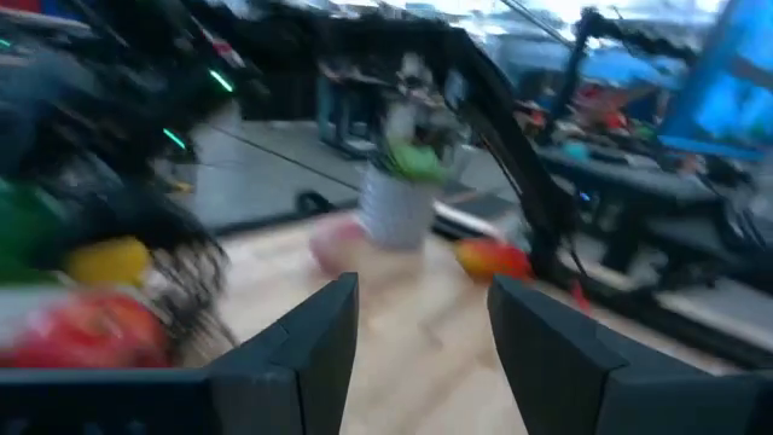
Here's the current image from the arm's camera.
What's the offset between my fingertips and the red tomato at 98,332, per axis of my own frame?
left: 19.5 cm, then down: 9.5 cm, then forward: 10.9 cm
